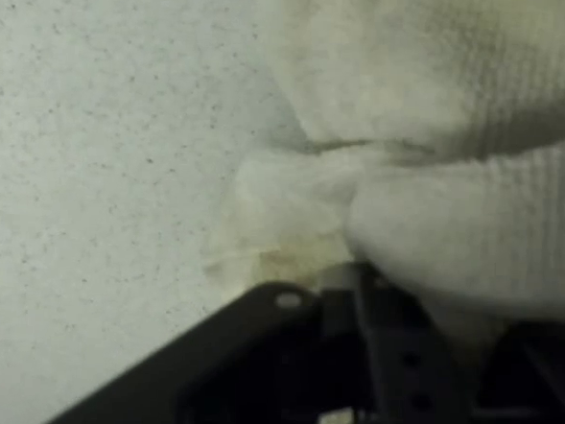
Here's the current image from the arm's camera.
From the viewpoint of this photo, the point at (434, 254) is 5.1 in away.
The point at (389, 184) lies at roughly 5.7 in from the camera.
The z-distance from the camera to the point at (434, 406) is 3.6 in.
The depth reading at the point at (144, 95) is 10.1 in.
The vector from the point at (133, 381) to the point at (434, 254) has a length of 2.3 in.
